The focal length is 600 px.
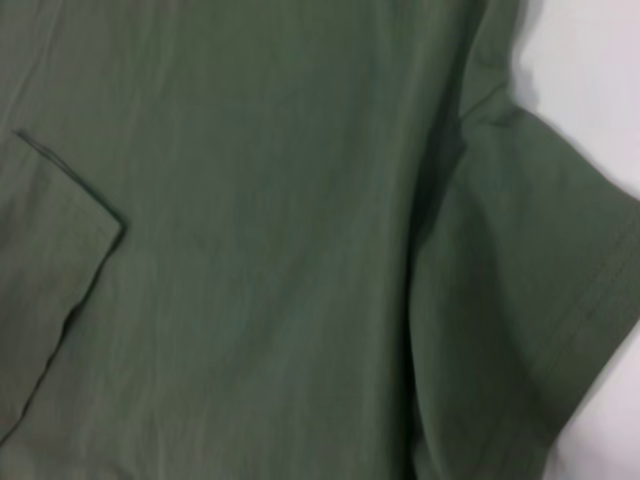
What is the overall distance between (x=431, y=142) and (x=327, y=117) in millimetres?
62

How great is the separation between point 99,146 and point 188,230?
0.393ft

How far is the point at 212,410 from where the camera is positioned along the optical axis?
305 millimetres

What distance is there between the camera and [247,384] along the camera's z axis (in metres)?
0.296

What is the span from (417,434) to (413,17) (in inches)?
7.34

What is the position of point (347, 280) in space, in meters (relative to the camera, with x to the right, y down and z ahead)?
(0.010, 0.017, 0.275)

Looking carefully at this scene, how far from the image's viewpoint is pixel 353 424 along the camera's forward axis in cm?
25.9

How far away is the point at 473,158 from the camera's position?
25.0 centimetres

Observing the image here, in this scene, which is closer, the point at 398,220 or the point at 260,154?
the point at 398,220

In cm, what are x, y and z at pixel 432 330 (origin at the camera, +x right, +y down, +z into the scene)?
(4.3, 3.6, 24.7)

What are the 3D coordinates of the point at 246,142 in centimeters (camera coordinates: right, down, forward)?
(-4.3, -5.5, 33.2)

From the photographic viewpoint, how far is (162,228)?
0.359 m

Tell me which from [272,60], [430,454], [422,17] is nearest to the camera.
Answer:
[430,454]

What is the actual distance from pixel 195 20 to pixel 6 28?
0.267 m

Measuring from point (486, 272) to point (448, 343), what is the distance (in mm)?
32

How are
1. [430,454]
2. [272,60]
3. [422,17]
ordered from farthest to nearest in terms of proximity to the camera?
1. [272,60]
2. [422,17]
3. [430,454]

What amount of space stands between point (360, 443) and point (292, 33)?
0.701ft

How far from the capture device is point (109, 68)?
1.412 ft

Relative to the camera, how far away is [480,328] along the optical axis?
236mm

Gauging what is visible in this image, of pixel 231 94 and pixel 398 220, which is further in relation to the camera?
pixel 231 94

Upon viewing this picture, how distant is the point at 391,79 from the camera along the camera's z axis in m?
0.284

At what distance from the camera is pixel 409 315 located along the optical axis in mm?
255

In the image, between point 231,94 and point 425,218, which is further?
point 231,94
